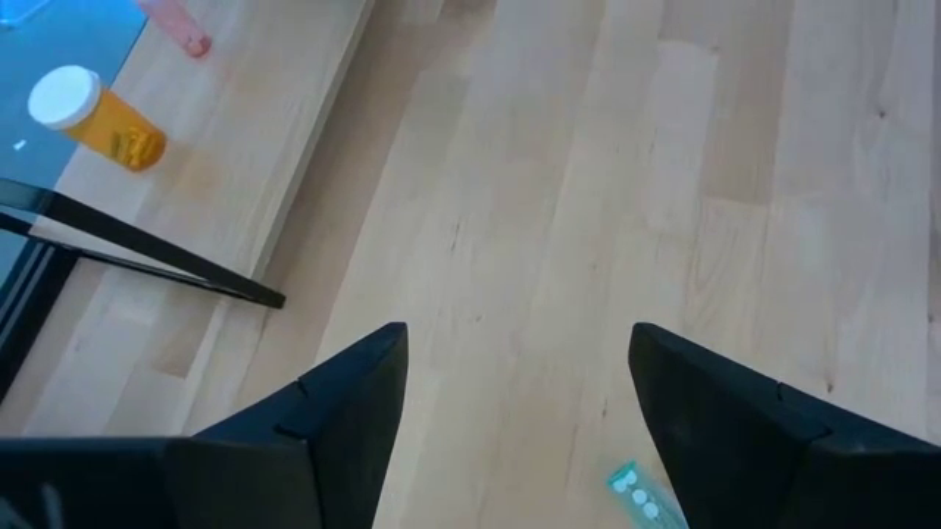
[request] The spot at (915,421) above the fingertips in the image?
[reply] No.
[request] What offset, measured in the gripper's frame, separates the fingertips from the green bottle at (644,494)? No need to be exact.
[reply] 9 cm to the right, 16 cm down and 12 cm forward in the gripper frame.
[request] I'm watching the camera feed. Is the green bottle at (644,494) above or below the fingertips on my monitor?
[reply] In the image, the green bottle at (644,494) is below the fingertips.
